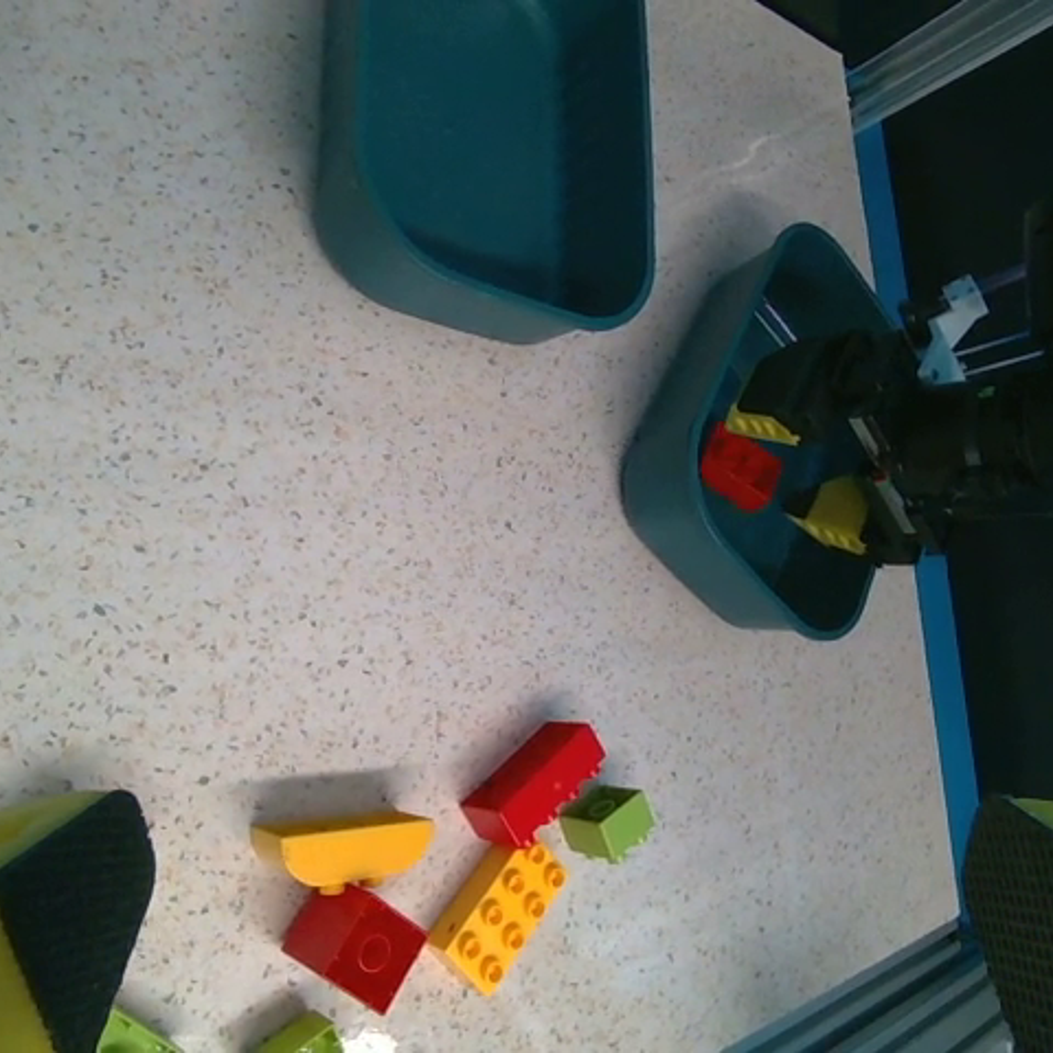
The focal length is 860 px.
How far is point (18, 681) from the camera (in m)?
0.288
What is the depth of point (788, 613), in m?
0.453
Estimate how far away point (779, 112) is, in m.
0.648
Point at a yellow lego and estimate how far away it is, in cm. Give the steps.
Location: (503, 900)
Edge pixels: (455, 970), (545, 848)
Apparent span = sqrt((545 - 455)^2 + (970 - 848)^2) = 152 px
Physical span ≈ 6.3 cm
Depth = focal length * physical span / apparent span = 860 * 6.3 / 152 = 35.6 cm
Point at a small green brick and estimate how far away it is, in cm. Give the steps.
Location: (610, 821)
Edge pixels: (576, 850), (642, 792)
Apparent span = sqrt((642 - 576)^2 + (850 - 792)^2) = 88 px
Physical span ≈ 4.2 cm
Depth = focal length * physical span / apparent span = 860 * 4.2 / 88 = 41.0 cm
